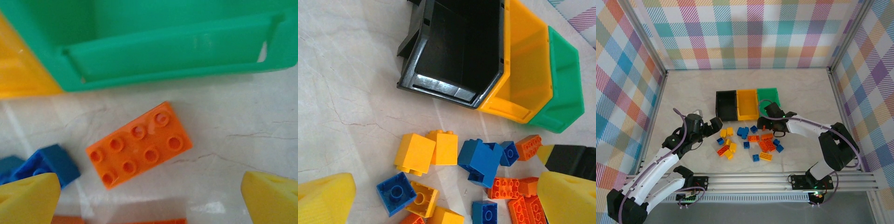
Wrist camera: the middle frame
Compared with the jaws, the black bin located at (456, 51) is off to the right.
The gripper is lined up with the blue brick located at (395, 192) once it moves 2.1 inches to the left and 3.6 inches down.
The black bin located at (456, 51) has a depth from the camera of 11.9 inches.
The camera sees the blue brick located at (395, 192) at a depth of 7.8 inches.
